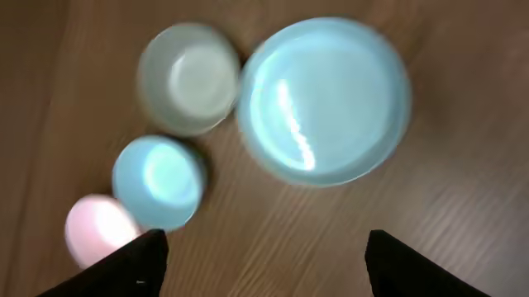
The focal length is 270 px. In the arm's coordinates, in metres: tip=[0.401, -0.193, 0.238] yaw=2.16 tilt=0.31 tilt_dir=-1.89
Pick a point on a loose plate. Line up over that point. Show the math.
Loose plate: at (321, 98)
Spot straight below the gripper: (301, 140)
Error right in the picture ~ 0.022 m
Error up in the picture ~ 0.050 m
Picture right, in the arm's axes = (cos(yaw), sin(yaw)) = (cos(2.16), sin(2.16)) = (-0.556, 0.831)
Picture up, in the arm's axes = (-sin(yaw), cos(yaw)) = (-0.831, -0.556)
Move = error right * picture right + error up * picture up = 0.022 * (-0.556, 0.831) + 0.050 * (-0.831, -0.556) = (-0.054, -0.010) m
Goal = tip + move = (0.401, -0.193) + (-0.054, -0.010) = (0.347, -0.203) m
Distance to move = sqrt((-0.054)**2 + (-0.010)**2) = 0.055 m
Lined up already (within 0.02 m)? 0.055 >= 0.02, so no
